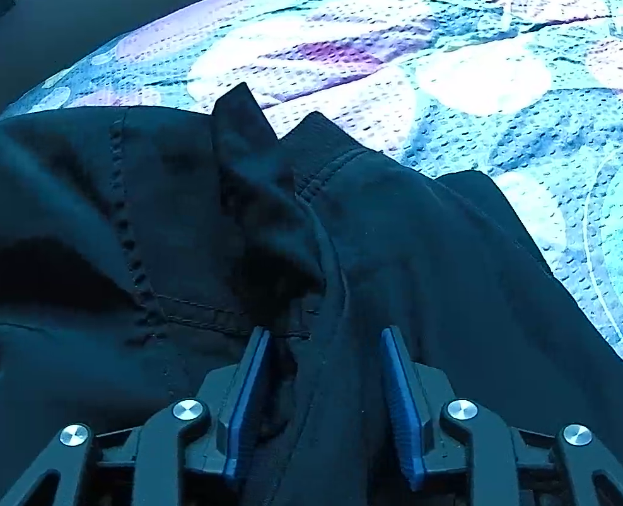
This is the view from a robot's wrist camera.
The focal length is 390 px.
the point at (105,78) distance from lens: 357 mm.
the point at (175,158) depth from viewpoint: 155 mm.
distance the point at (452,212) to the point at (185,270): 107 mm.
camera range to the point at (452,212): 151 mm.
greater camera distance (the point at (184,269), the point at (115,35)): The point at (115,35).
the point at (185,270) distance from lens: 141 mm.
